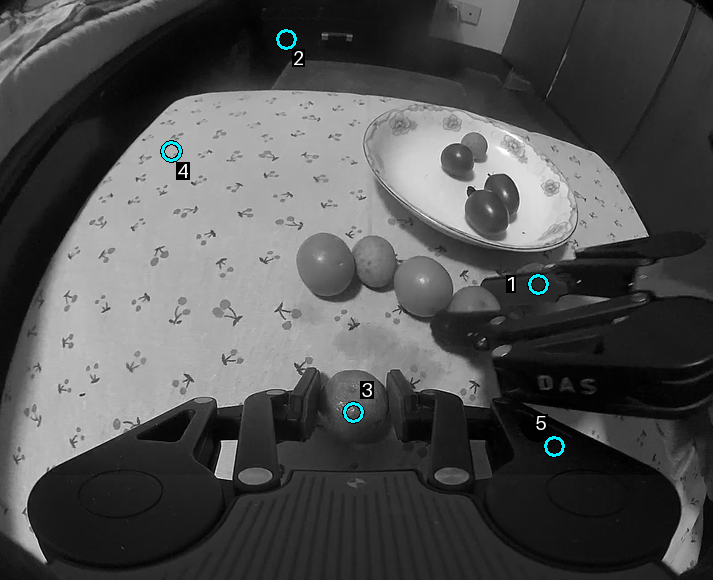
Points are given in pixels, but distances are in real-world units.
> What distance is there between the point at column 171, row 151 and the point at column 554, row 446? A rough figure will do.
341 millimetres.
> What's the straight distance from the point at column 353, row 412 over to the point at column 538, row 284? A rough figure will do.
118 millimetres.
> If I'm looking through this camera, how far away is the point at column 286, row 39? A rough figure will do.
754 millimetres.
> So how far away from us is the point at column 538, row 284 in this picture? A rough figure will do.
164 millimetres.
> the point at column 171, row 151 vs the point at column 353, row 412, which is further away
The point at column 171, row 151.
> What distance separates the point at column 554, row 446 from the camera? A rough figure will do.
64 millimetres.
